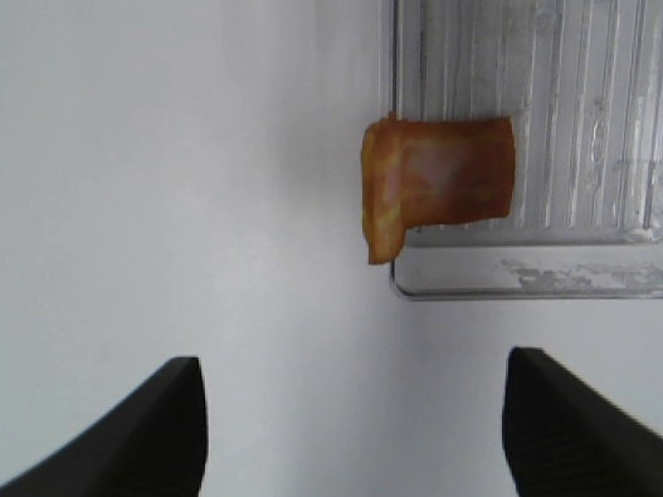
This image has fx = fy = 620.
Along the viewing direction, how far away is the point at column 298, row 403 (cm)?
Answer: 29.0
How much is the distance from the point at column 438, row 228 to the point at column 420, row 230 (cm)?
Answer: 0.8
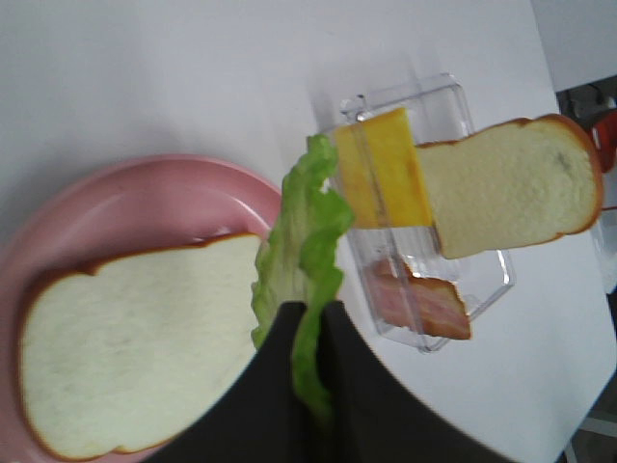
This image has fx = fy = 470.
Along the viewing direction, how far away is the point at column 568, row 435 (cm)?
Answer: 55.2
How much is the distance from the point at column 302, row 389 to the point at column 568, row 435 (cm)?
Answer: 60.5
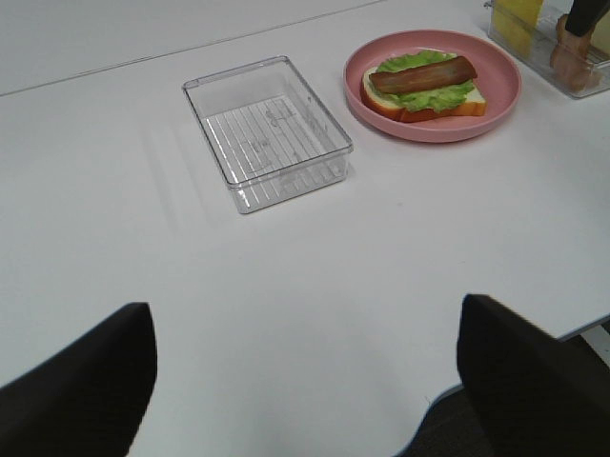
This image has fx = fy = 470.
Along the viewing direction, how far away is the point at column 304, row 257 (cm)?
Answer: 43.7
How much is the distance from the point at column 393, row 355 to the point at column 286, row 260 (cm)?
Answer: 12.8
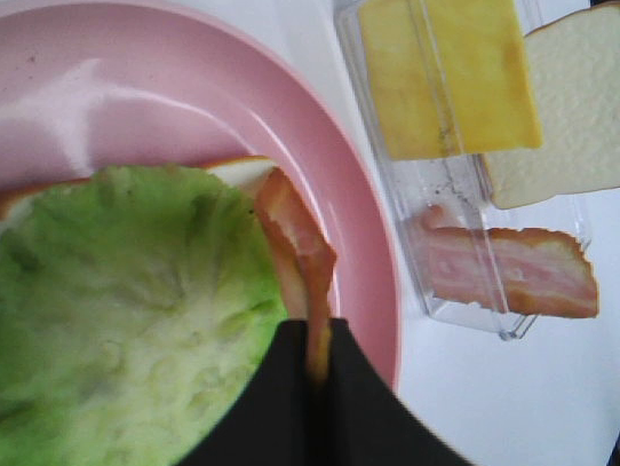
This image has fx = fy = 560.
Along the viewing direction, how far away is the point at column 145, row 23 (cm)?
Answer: 17.3
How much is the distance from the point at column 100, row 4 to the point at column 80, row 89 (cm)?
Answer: 2.9
